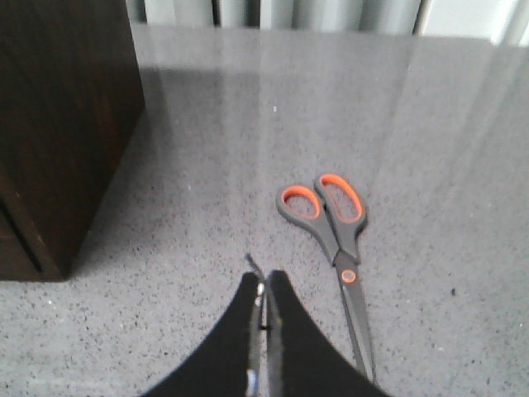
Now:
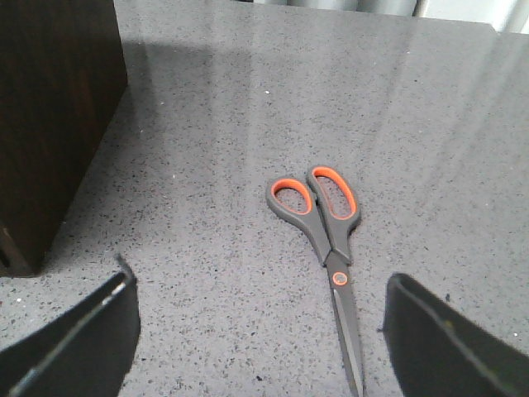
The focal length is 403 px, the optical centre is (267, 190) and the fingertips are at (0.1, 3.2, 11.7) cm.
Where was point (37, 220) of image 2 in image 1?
[66, 229]
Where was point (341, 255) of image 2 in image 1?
[349, 255]
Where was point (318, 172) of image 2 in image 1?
[325, 179]
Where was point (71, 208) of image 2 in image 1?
[96, 218]
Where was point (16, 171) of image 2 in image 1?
[48, 184]
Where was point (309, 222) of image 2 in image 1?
[318, 225]
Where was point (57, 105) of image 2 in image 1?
[83, 125]
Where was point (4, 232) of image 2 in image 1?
[38, 239]
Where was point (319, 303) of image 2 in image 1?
[329, 299]
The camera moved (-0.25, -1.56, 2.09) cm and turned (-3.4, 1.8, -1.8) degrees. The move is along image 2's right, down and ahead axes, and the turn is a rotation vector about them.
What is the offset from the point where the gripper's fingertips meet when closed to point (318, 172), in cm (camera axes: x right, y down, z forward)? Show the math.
In image 1: (325, 179)
Lens distortion: small
With the camera's turn undone = (325, 179) rotated by (3.4, -1.8, 1.8) degrees = (313, 157)
Disparity in y = 157 − 172 = -15 px
Pixels from centre = 157 − 190 = -33 px
Depth = (focal length × move down − pixels from centre × move ahead) ÷ disparity = (403 × (-1.56) − (-33) × 2.09) ÷ (-15) = (-628.68 − (-68.97)) ÷ (-15) = -559.71 ÷ (-15) = 37.3 cm
Right of the camera = (x − centre x) × depth ÷ focal length = (318 − 267) × 37.3 ÷ 403 = 4.7 cm
Down from the camera = (y − centre y) × depth ÷ focal length = (172 − 190) × 37.3 ÷ 403 = -1.7 cm
Offset = (right, down, depth) − fingertips = (4.7, -1.7, 37.3) − (0.1, 3.2, 11.7) = (4.6, -4.9, 25.6) cm
If I closed now, would that point be between the fingertips? no
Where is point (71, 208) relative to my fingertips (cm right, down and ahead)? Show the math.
In image 1: (96, 218)
Lens distortion: small
With the camera's turn undone = (96, 218) rotated by (3.4, -1.8, 1.8) degrees = (81, 189)
Disparity in y = 189 − 208 = -19 px
Pixels from centre = 189 − 190 = -1 px
Depth = (focal length × move down − pixels from centre × move ahead) ÷ disparity = (403 × (-1.56) − (-1) × 2.09) ÷ (-19) = (-628.68 − (-2.09)) ÷ (-19) = -626.59 ÷ (-19) = 33.0 cm
Right of the camera ≈ -15.9 cm
Down from the camera ≈ 1.5 cm
Offset = (right, down, depth) − fingertips = (-15.9, 1.5, 33.0) − (0.1, 3.2, 11.7) = (-16.0, -1.7, 21.3) cm
If I closed now, would that point be between the fingertips? no
